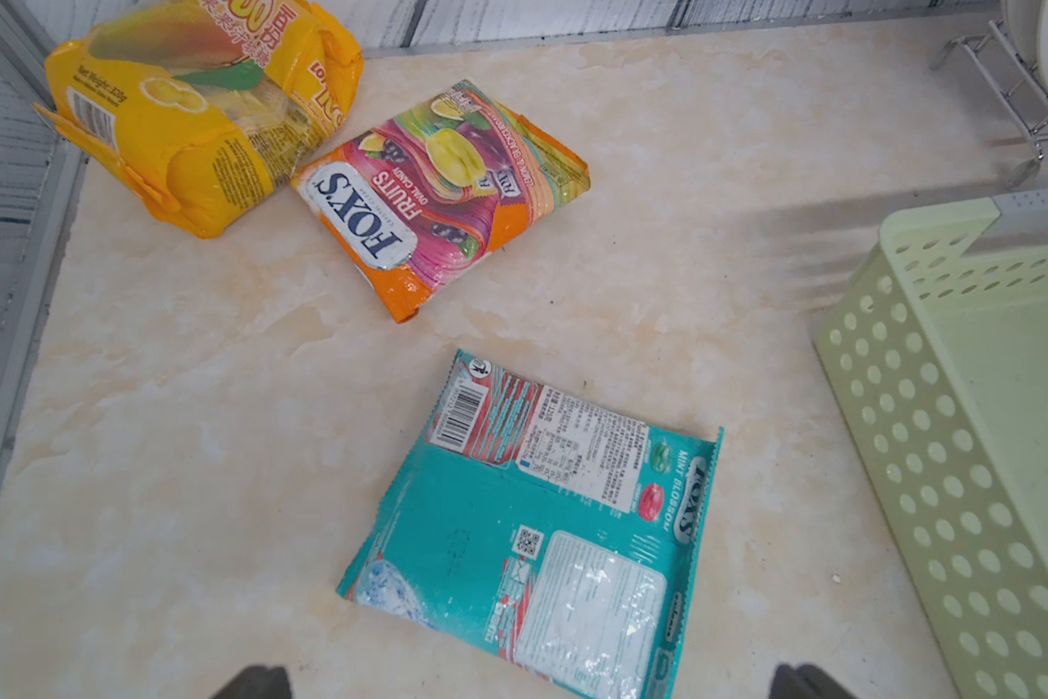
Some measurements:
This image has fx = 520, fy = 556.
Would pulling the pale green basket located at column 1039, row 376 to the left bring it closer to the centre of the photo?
yes
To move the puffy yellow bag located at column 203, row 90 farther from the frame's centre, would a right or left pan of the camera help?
right
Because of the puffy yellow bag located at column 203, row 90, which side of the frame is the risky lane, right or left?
left
